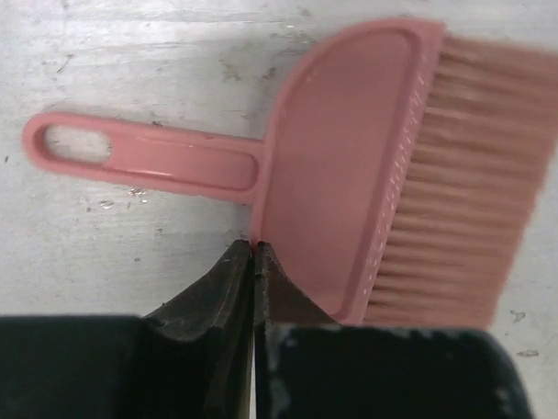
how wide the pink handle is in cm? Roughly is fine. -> 2 cm
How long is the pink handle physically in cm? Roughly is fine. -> 8 cm
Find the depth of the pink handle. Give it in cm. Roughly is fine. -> 14 cm
